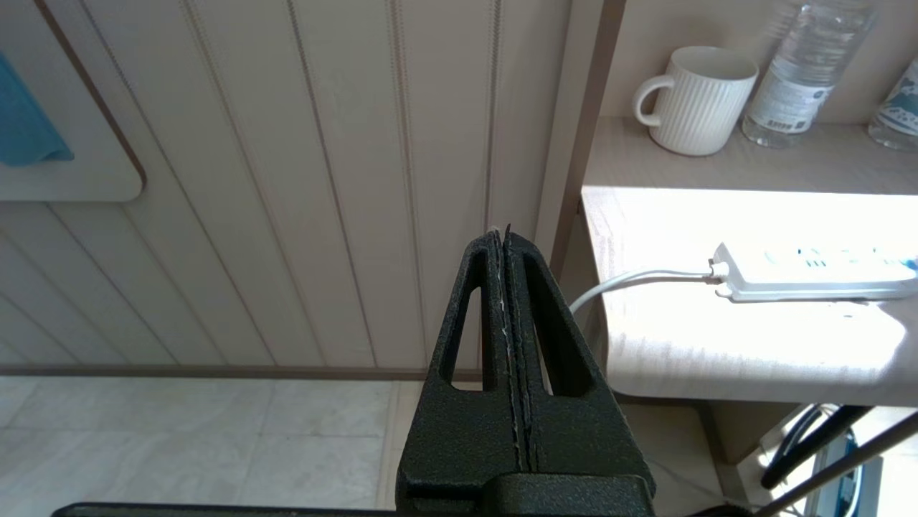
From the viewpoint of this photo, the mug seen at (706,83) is 47.5 centimetres away.
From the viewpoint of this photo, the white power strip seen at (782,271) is 38.3 centimetres away.
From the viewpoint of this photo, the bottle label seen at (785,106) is 51.2 centimetres away.
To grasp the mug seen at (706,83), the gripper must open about 10.1 centimetres.
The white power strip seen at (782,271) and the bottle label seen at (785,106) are 24.0 centimetres apart.
